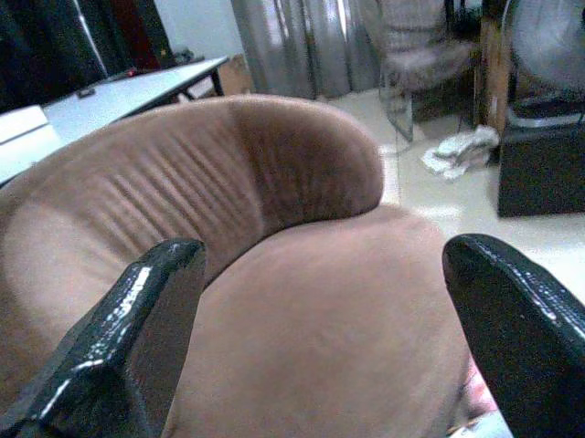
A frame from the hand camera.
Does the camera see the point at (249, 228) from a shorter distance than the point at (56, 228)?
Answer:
No.
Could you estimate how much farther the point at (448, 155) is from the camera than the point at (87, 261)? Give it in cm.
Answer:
106.8 cm.
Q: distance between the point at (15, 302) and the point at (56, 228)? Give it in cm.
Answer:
15.8 cm.
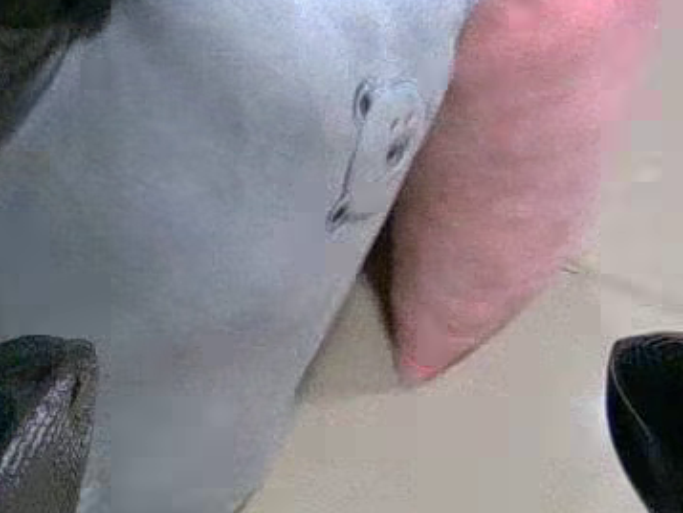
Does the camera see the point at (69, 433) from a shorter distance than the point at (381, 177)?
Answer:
Yes.
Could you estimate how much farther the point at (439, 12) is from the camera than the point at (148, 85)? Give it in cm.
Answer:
7.7 cm.
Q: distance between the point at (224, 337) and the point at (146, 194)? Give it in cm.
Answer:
9.5 cm.
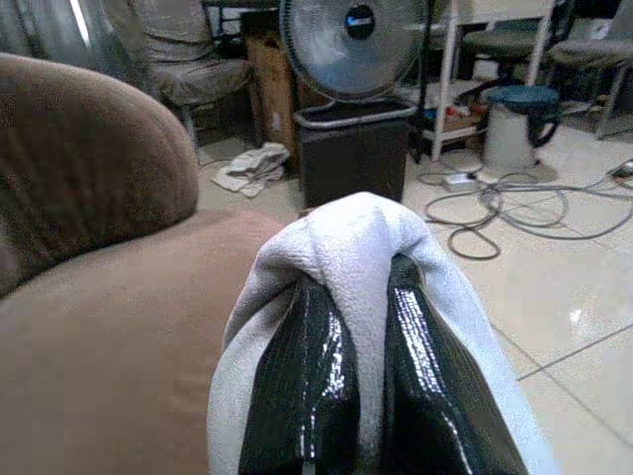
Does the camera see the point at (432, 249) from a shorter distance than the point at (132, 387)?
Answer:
Yes.
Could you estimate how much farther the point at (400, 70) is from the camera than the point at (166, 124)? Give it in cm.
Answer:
64.1 cm.
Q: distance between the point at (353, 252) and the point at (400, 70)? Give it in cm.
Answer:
137.7 cm.
